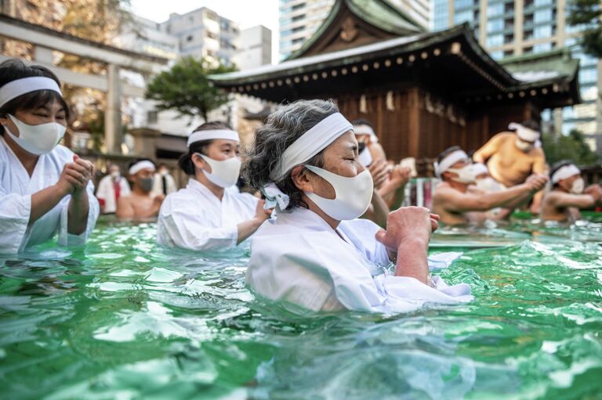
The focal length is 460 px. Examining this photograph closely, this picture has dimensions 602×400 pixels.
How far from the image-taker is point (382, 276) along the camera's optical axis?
243 cm

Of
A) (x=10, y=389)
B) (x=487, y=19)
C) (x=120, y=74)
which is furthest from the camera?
(x=487, y=19)

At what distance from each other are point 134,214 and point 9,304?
5.64 m

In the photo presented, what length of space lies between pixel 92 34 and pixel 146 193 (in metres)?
16.6

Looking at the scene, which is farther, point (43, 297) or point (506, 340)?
point (43, 297)

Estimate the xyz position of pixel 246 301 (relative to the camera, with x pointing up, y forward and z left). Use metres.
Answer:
(-0.53, 2.38, 0.29)

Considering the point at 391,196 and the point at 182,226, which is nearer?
the point at 182,226

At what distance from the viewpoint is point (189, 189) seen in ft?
14.8

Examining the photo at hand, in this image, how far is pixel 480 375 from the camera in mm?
1527

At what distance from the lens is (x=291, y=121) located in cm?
223

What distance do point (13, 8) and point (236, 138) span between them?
1517 cm

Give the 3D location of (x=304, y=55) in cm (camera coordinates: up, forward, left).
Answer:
(488, 1541, -12)

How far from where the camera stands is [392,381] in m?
1.48

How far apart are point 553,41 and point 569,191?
2757 inches

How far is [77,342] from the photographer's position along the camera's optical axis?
1807mm

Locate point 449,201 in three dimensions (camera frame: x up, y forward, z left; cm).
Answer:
(-2, 673, -219)

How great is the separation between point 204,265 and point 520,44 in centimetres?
7687

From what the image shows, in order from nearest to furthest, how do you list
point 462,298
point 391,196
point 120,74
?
1. point 462,298
2. point 391,196
3. point 120,74

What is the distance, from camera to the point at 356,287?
6.10ft

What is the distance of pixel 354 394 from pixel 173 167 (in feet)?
67.2

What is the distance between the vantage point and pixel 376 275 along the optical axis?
2.61m

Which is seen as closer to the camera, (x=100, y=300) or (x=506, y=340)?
(x=506, y=340)

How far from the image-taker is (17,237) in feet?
10.5
